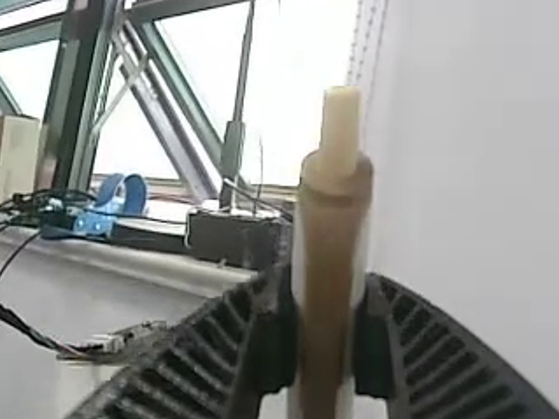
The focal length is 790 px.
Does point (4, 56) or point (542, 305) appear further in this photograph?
point (4, 56)

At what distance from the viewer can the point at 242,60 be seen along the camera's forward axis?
0.974 meters

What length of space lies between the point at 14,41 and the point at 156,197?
663 millimetres

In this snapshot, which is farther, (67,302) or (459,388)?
(67,302)

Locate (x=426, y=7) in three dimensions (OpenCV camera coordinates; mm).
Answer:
(122, -169, 642)

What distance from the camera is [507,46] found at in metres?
0.575

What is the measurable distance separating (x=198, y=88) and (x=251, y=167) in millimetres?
204

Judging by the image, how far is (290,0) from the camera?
938 mm

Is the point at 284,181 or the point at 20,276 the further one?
the point at 20,276

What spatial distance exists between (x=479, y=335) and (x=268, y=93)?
472mm

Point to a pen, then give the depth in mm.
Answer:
[333, 216], 113 mm

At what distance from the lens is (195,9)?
1.117 m

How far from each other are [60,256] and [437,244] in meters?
0.569

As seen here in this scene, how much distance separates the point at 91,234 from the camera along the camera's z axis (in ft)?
3.191

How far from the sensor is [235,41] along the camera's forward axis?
1.044 meters

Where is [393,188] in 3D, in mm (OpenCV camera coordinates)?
(93, -17, 643)

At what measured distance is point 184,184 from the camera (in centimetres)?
110.2

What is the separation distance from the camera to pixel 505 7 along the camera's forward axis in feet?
1.905
